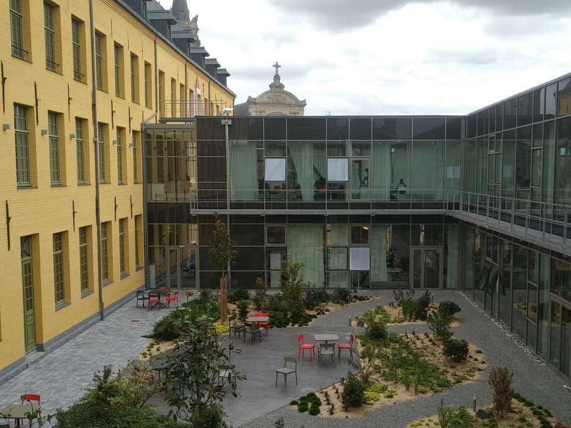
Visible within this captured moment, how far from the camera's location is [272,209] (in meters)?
26.6

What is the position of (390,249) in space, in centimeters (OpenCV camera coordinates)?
(465, 156, 2677)

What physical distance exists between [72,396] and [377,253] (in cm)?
1552

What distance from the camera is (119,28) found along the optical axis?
24882mm

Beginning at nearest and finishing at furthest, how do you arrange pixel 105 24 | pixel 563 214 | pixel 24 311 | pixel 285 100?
pixel 563 214, pixel 24 311, pixel 105 24, pixel 285 100

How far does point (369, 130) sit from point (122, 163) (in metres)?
10.5

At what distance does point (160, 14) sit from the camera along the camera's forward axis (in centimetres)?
3185

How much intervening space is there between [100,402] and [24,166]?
25.7ft

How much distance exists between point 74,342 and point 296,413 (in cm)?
909

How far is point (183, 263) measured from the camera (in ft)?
90.6

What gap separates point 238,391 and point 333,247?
1262 cm

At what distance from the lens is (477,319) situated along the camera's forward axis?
21541mm

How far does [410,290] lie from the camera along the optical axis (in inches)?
1028

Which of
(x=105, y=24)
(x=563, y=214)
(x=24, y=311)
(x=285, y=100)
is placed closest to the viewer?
(x=563, y=214)

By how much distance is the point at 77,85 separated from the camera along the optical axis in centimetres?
2071

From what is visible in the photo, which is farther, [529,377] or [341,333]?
[341,333]

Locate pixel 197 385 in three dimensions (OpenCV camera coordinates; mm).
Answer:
(-1131, 2230, 7899)

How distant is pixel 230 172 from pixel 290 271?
5565 millimetres

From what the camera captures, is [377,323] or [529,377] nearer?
[529,377]

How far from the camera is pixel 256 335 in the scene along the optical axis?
20321mm

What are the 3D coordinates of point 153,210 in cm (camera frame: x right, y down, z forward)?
(-592, -16, 2783)

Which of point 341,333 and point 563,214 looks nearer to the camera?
point 563,214

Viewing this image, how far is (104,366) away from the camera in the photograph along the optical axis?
16752mm
